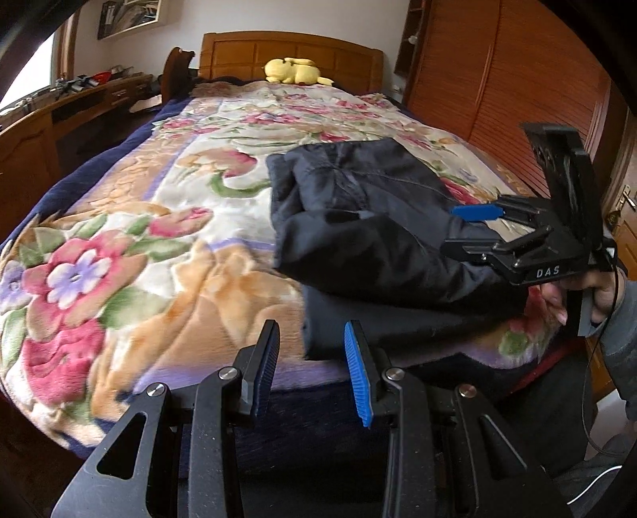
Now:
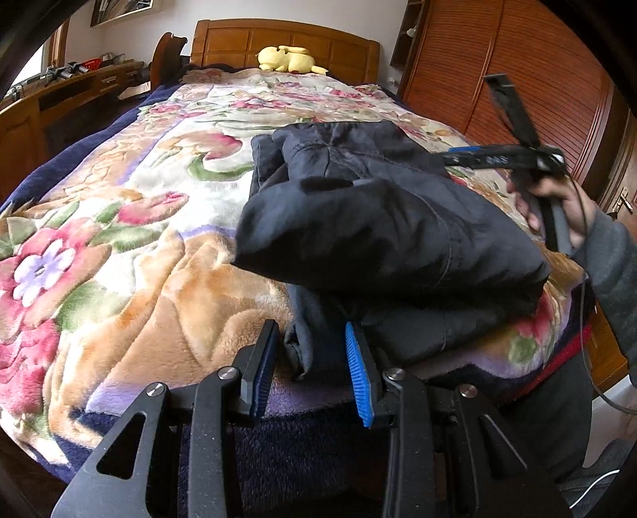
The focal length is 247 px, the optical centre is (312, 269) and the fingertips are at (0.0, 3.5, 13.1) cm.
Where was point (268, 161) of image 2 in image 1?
[283, 182]
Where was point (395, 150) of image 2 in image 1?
[396, 166]
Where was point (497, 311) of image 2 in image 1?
[484, 307]
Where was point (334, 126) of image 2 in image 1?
[339, 146]
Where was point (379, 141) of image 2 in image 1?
[381, 158]
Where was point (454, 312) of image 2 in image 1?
[443, 307]
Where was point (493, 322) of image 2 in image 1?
[480, 317]
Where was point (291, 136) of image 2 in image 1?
[302, 159]
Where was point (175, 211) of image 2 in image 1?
[203, 226]
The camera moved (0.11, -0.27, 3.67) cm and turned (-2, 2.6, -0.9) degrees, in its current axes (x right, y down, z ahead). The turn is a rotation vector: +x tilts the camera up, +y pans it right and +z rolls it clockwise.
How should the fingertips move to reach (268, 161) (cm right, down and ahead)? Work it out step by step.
Same point in image 1: (283, 182)
Lens distortion: too large to triangulate
Depth by eye ≈ 20.6 cm
Right of the camera ≈ -4.0 cm
Down from the camera ≈ -9.8 cm
From the fingertips = (right, down, depth) - fingertips = (-4.0, -9.8, 20.6) - (0.0, 3.5, 13.1) = (-4.0, -13.3, 7.5) cm
Between the fingers? no
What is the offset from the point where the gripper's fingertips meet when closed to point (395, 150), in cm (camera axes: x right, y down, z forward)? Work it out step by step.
Same point in image 1: (396, 166)
Lens distortion: too large to triangulate
Depth by eye ≈ 24.1 cm
Right of the camera ≈ 9.3 cm
Down from the camera ≈ -13.2 cm
From the fingertips = (right, down, depth) - fingertips = (9.3, -13.2, 24.1) - (0.0, 3.5, 13.1) = (9.3, -16.7, 11.0) cm
Between the fingers? no
